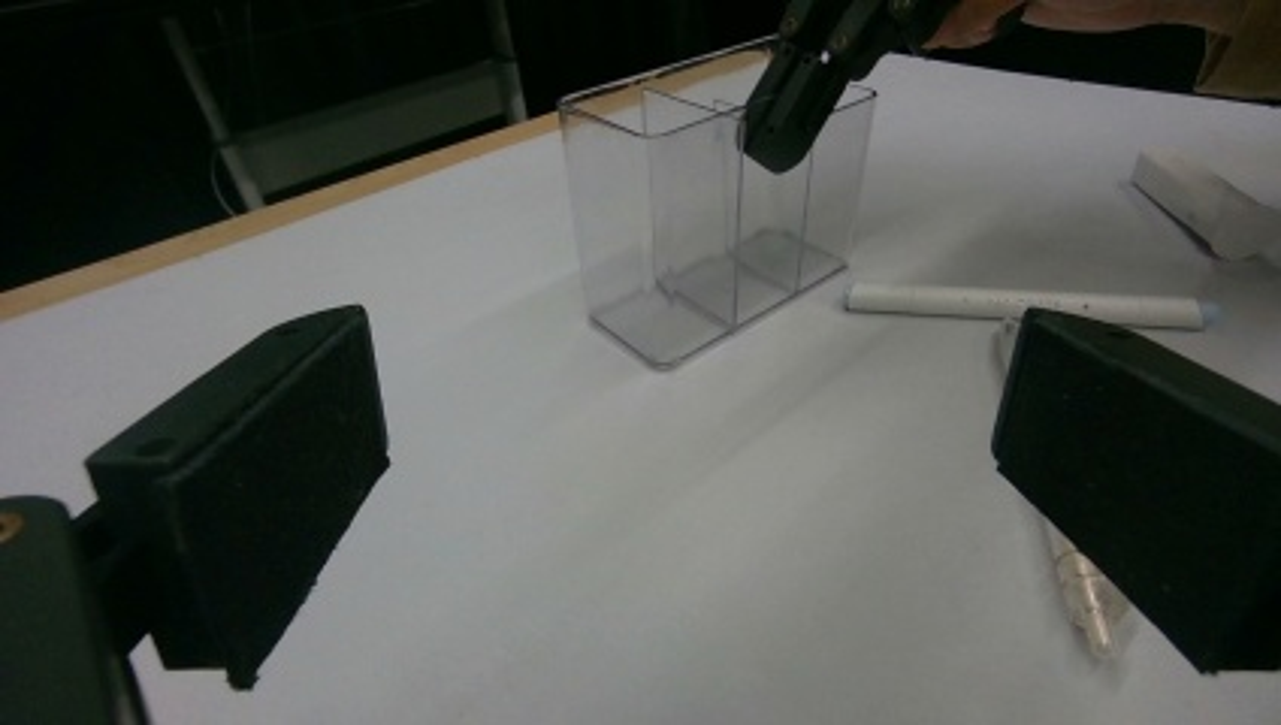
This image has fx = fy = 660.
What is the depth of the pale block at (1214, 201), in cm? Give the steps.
Physical size ≈ 2.9 cm
Endpoints: (1194, 237), (1226, 182)
Size in the image = √((1226 - 1194)² + (237 - 182)²) = 64 px
Distance from the camera = focal length · physical size / size in the image = 660 · 2.9 / 64 = 29.9 cm
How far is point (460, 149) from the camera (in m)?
0.576
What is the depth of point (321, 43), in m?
1.789
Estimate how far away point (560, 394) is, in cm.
27.7
